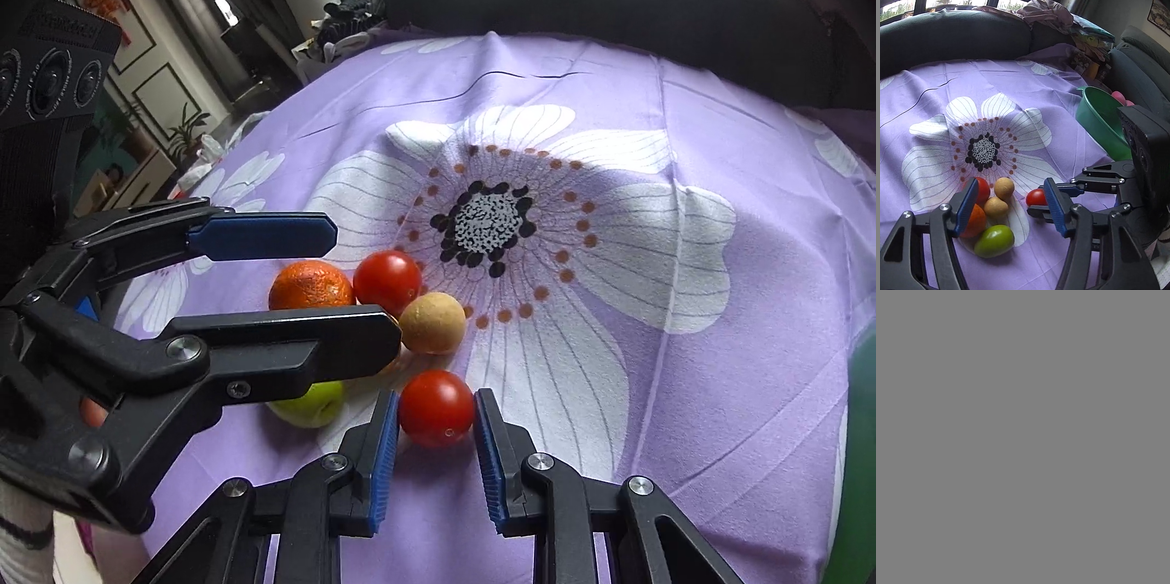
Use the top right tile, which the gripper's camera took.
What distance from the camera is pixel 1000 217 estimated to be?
0.13 meters

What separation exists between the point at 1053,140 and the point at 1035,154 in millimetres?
43

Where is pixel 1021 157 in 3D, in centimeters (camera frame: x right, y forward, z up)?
(-0.5, 19.8, -1.8)

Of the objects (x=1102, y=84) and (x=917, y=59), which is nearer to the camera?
(x=917, y=59)

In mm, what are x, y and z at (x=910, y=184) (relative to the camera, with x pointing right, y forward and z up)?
(-123, 105, -44)

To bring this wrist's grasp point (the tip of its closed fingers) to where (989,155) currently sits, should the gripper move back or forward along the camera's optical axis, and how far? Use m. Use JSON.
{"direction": "forward", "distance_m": 0.048}

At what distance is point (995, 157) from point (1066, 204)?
12.6 centimetres

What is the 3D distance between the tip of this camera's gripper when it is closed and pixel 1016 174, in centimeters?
5.6

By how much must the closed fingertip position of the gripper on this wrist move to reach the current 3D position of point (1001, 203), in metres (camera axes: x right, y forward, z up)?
(-0.013, 0.009, -0.029)

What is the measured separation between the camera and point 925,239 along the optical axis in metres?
0.08

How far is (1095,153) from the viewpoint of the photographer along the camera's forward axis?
21.6 cm

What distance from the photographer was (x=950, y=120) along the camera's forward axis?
0.548 feet

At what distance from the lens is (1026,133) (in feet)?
0.69

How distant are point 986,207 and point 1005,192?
28mm

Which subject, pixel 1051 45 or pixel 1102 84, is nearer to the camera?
pixel 1051 45

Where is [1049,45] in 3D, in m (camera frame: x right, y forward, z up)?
(0.123, 0.509, 0.458)

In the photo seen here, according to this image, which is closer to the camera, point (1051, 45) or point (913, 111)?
point (913, 111)

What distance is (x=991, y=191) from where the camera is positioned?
0.16m

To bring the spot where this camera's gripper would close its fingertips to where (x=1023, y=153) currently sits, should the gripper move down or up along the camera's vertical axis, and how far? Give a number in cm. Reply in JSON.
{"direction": "up", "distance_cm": 2.4}

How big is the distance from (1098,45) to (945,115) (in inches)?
34.32

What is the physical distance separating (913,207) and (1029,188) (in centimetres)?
14.9

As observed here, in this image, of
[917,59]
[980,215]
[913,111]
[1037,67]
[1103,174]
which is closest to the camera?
[980,215]

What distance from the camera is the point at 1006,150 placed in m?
0.19

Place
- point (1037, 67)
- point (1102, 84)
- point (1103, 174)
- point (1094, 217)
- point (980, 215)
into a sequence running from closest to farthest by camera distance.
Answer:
point (1094, 217) < point (980, 215) < point (1103, 174) < point (1037, 67) < point (1102, 84)

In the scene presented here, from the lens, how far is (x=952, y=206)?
7.1cm

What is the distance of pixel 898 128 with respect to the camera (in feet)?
0.47

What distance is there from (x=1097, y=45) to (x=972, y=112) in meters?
0.82
